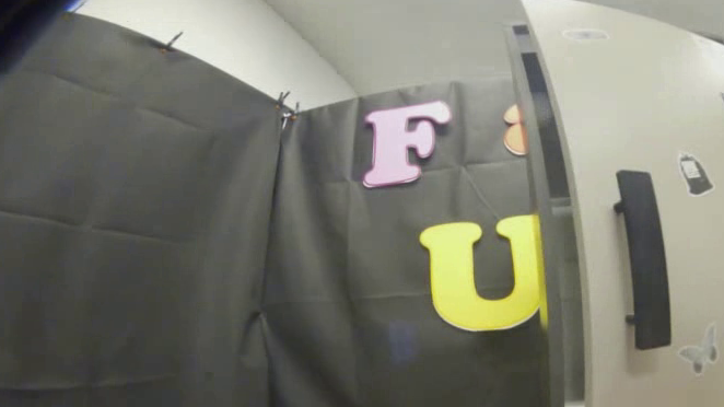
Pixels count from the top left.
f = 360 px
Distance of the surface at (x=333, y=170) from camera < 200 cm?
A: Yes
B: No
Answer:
A
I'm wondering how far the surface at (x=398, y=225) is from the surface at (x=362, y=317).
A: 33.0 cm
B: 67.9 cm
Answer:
A
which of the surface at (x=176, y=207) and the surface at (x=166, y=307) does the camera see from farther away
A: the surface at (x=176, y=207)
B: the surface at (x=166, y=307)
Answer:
A
